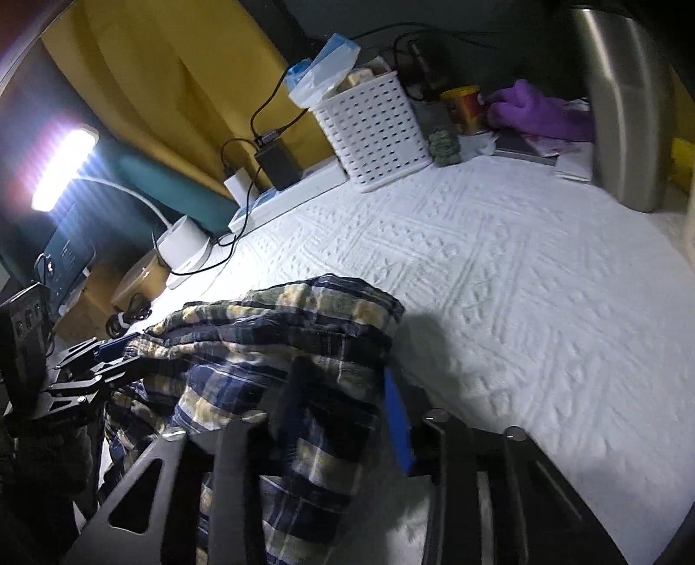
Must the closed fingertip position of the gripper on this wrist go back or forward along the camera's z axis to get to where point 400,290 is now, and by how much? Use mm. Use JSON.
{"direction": "forward", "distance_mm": 40}

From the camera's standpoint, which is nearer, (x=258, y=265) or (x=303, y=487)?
(x=303, y=487)

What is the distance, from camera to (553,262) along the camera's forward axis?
123mm

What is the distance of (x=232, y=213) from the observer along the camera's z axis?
402mm

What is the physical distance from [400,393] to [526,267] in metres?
0.109

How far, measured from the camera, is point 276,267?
0.266m

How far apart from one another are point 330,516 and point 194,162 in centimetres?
43.6

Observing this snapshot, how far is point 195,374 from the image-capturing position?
135 millimetres

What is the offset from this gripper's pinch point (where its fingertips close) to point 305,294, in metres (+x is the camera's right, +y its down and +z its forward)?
(-0.021, -0.038, 0.001)

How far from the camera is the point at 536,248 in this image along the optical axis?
0.135 m

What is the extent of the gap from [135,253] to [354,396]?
606 millimetres

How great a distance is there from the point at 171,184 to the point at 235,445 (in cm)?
39.5

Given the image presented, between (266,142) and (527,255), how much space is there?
0.329 metres

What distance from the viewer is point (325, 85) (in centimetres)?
20.0

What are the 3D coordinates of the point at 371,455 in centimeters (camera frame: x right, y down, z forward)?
(1.2, 7.5, 11.2)

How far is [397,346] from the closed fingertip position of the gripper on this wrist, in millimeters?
33

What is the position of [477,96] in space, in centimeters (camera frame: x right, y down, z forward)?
(16.2, -24.7, 23.1)

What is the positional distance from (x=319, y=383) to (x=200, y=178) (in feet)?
1.225

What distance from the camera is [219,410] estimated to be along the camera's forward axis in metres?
0.112

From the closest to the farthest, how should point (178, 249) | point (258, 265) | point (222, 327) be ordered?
point (222, 327)
point (258, 265)
point (178, 249)

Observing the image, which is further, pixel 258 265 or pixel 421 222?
pixel 258 265

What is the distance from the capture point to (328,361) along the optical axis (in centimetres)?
11.6

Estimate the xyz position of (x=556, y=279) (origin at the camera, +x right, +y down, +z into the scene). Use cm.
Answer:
(11.8, -1.0, 11.7)

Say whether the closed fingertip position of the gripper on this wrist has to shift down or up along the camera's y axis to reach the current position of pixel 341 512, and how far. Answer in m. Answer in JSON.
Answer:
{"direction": "down", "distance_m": 0.054}

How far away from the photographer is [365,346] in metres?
0.116

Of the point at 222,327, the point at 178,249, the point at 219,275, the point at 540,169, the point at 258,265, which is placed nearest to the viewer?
the point at 222,327

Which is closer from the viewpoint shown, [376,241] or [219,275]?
[376,241]
